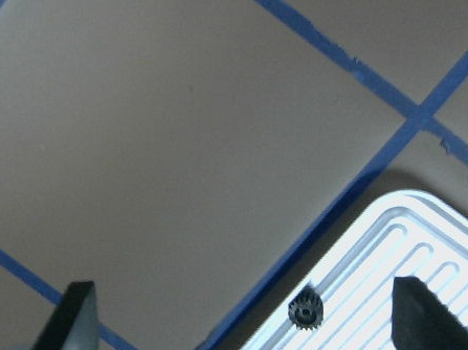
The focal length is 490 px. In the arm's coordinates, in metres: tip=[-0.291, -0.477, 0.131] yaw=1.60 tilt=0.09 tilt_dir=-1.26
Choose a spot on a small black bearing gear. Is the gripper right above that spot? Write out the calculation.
Small black bearing gear: pixel (306, 308)
Spot straight below the gripper: (245, 178)
Gap right in the image ≈ 0.036 m
Gap up in the image ≈ -0.078 m
Image right, in the arm's axes = (cos(yaw), sin(yaw)) = (cos(1.60), sin(1.60)) = (-0.029, 1.000)
Image up, in the arm's axes = (-sin(yaw), cos(yaw)) = (-1.000, -0.029)
Move = gap right × image right + gap up × image up = 0.036 × (-0.029, 1.000) + (-0.078) × (-1.000, -0.029) = (0.077, 0.038) m
New position = tip + move = (-0.291, -0.477) + (0.077, 0.038) = (-0.214, -0.439) m
Distance to move = √(0.077² + 0.038²) = 0.086 m
Lined up (within 0.02 m)? 0.086 ≥ 0.02, so no
